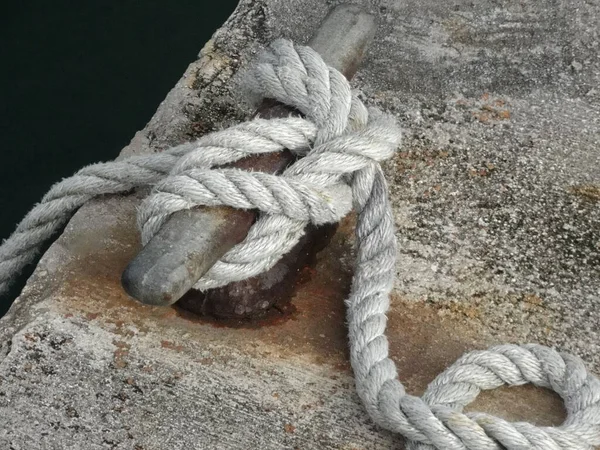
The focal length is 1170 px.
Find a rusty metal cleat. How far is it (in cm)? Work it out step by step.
Location: (230, 224)
Endpoints: (182, 305), (368, 14)
Apparent size = √((368 − 182)² + (305 − 14)²) = 345 px
Real size ≈ 35.5 cm
Distance = focal length × real size / apparent size = 1170 × 35.5 / 345 = 120.4 cm
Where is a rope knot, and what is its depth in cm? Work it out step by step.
Location: (290, 191)
Endpoints: (144, 243), (356, 95)
Apparent size = √((356 − 144)² + (243 − 95)²) = 259 px
Real size ≈ 26.4 cm
Distance = focal length × real size / apparent size = 1170 × 26.4 / 259 = 119.3 cm
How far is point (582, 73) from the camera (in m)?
1.482
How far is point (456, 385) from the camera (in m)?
1.139
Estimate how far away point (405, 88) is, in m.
1.485
